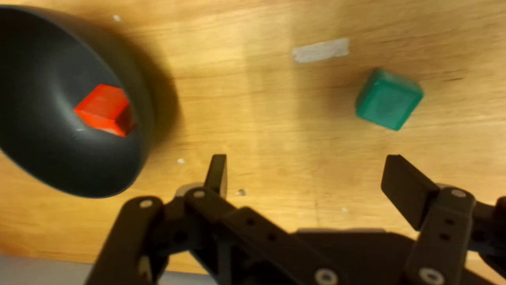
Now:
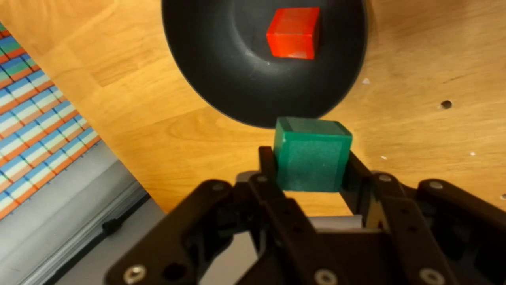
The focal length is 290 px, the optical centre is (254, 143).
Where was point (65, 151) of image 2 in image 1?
out of view
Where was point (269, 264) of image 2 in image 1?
on the gripper
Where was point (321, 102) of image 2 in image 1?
[126, 178]
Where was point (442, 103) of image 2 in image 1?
[239, 191]
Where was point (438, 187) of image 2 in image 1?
on the gripper
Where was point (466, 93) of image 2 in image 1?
[255, 186]
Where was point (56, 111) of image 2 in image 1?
out of view
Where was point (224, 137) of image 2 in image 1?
hidden
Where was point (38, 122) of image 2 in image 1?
out of view
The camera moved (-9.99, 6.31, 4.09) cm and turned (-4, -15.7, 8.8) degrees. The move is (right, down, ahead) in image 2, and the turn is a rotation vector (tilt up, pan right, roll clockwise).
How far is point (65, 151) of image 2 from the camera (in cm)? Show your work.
In image 1: out of view, so can't triangulate
Depth ≈ 66.5 cm
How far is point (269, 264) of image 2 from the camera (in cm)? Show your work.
In image 1: it moves with the camera, so can't triangulate
Depth ≈ 8.2 cm
